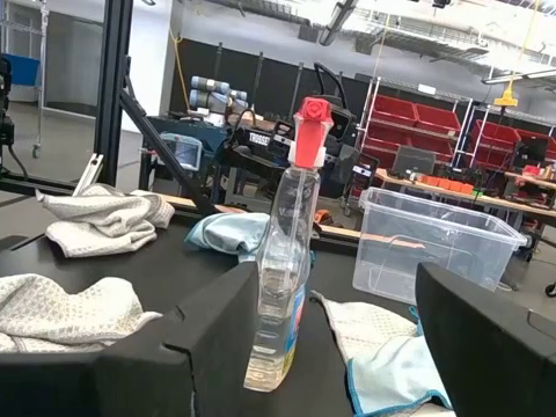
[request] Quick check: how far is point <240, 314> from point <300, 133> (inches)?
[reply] It comes to 8.9 inches.
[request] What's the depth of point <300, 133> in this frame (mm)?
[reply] I'd estimate 293 millimetres.
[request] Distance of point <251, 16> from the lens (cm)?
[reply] Point <251, 16> sits about 517.5 centimetres away.
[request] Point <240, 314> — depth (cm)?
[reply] The depth is 8.6 centimetres.
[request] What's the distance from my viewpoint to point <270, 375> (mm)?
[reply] 337 millimetres, roughly.
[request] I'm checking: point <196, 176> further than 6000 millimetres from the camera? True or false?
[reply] false
